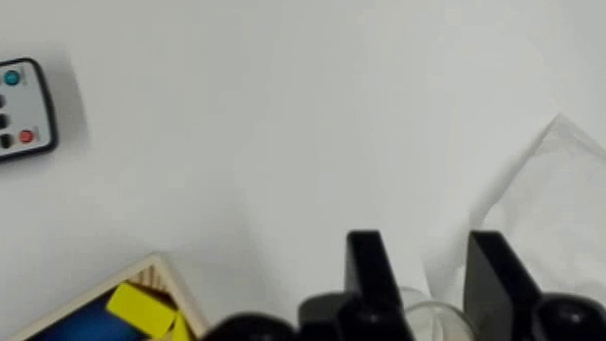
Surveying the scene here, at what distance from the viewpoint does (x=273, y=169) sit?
418 mm

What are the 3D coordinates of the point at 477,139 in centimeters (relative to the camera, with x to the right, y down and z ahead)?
(10.1, -1.8, 43.4)

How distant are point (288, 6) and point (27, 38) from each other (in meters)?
0.14

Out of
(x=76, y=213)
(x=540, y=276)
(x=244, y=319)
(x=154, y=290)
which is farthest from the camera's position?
(x=540, y=276)

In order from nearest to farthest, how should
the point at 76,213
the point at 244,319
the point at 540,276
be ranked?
the point at 244,319, the point at 76,213, the point at 540,276

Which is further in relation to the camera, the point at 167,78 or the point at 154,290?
the point at 167,78

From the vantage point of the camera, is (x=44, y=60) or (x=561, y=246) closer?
(x=44, y=60)

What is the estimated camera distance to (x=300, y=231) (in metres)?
0.42

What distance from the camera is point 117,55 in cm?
41.1

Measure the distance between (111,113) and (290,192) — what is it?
108 millimetres

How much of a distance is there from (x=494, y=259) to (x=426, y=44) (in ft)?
0.98

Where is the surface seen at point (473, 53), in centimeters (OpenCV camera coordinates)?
(9.9, -6.8, 43.7)

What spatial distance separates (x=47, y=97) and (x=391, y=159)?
0.19 m

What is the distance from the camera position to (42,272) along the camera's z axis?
0.40m

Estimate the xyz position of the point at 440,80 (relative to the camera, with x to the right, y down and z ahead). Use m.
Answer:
(0.079, -0.052, 0.434)

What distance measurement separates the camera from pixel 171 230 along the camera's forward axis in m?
0.41

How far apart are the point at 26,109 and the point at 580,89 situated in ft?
1.02

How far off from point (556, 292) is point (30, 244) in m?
0.30

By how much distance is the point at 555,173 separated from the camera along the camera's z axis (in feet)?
1.44

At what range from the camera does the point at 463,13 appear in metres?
0.44

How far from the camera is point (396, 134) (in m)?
0.43

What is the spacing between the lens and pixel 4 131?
1.248 ft

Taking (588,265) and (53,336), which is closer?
(53,336)
